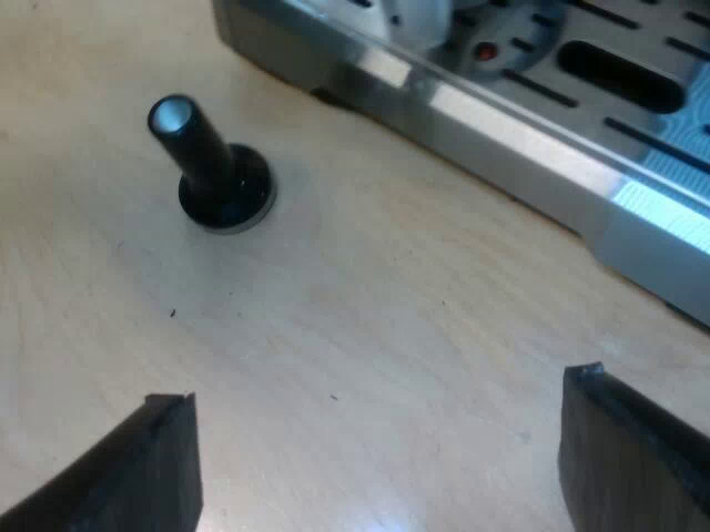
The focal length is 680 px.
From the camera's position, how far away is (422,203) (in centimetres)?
34.0

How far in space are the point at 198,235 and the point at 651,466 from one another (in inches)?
11.93

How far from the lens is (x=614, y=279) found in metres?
0.306

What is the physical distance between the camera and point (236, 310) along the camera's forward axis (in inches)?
13.15

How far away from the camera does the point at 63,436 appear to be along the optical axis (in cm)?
32.4

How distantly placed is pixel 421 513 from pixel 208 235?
0.176 meters

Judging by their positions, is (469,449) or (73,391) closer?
(469,449)

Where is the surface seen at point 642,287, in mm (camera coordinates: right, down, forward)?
(123, 4, 302)

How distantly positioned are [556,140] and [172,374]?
0.670 ft

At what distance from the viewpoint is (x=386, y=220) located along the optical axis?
34.0cm

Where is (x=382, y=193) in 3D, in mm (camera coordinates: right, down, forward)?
(9, -44, 346)

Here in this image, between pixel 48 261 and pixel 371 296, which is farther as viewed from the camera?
pixel 48 261

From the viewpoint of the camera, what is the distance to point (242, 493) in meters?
0.296

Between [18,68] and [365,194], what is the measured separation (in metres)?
0.254

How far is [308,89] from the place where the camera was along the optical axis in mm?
369

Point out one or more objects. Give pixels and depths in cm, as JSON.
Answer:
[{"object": "black-knobbed tamper", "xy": [211, 166], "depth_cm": 32.7}, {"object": "wooden tabletop", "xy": [388, 288], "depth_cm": 32.4}]

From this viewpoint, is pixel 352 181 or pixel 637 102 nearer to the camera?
pixel 637 102

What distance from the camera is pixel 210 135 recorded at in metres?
0.315
